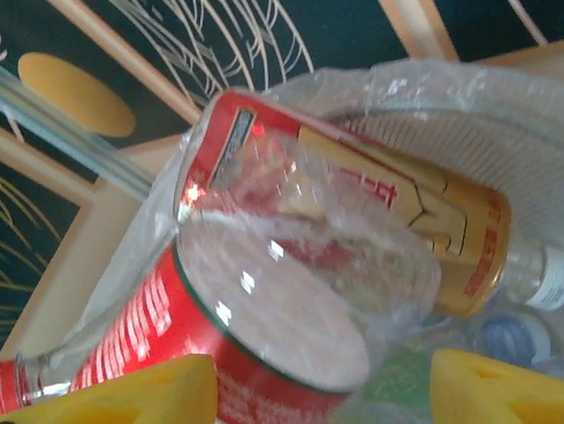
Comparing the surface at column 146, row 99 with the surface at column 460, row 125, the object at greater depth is the surface at column 146, row 99.
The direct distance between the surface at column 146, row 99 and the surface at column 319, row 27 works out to 30.8 cm.
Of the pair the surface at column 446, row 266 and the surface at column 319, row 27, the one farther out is the surface at column 319, row 27.
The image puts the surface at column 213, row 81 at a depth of 56.5 cm.
